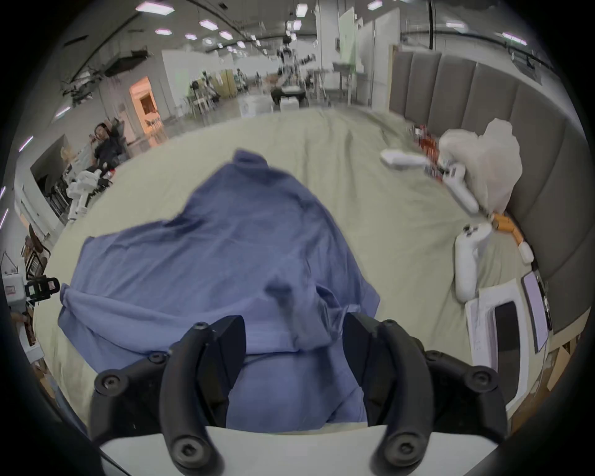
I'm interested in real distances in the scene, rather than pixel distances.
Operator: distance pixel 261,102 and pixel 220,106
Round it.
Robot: The direct distance between pixel 261,102 and pixel 220,106 works out to 153 cm.
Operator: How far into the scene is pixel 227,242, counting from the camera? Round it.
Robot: The distance from the camera to pixel 227,242 comes out to 23 cm.
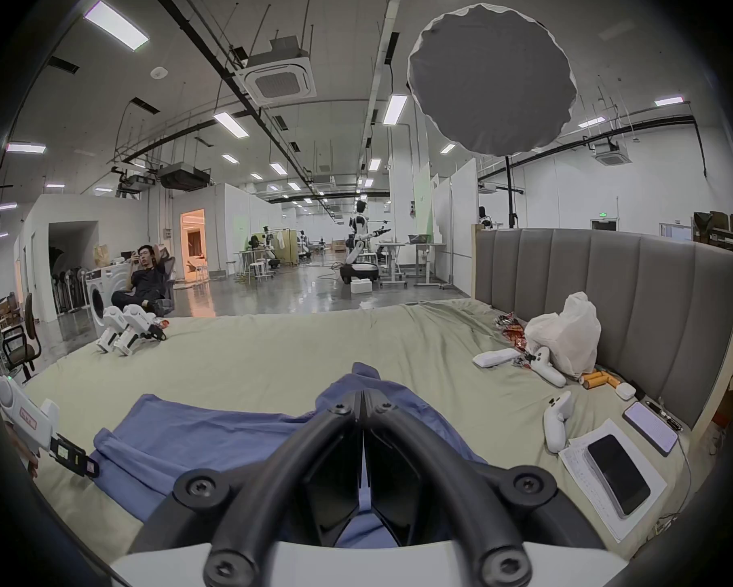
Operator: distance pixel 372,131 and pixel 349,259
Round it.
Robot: The direct distance between pixel 372,131 and pixel 349,259 works out to 435 cm.
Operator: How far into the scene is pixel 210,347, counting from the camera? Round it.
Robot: The distance from the camera to pixel 210,347 comes out to 66 cm.
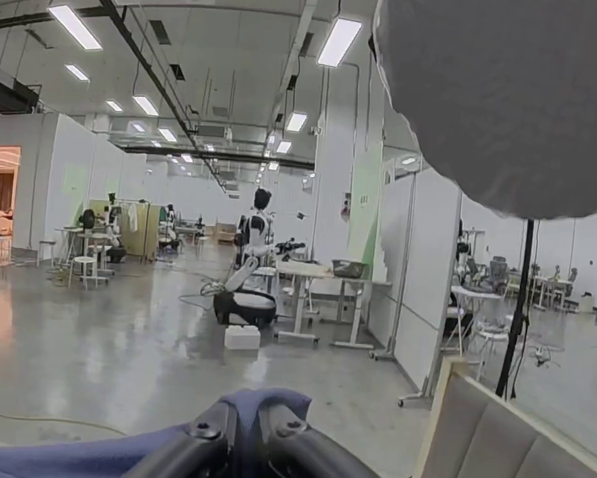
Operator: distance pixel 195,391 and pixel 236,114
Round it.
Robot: The direct distance between pixel 195,391 and pixel 236,114 works out to 614 cm.
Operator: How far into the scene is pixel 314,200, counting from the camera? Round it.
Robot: The distance from the camera to pixel 314,200 comes out to 578 cm.
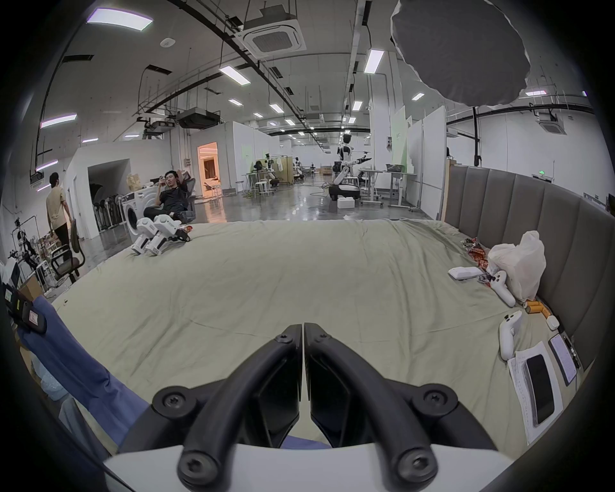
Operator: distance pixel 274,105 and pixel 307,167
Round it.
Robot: The direct distance between pixel 274,105 and pixel 307,167 works out to 296 cm.
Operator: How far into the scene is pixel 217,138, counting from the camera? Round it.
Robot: The distance from the camera to pixel 217,138 comes out to 562 cm.
